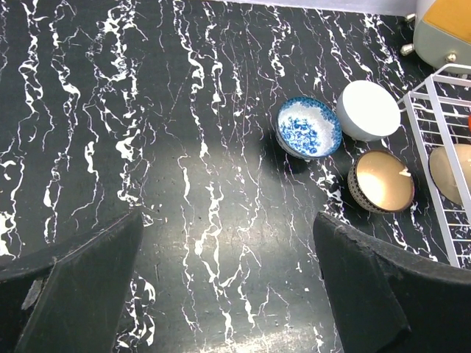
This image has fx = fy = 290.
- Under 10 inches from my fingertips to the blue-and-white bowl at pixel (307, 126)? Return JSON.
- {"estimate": false}
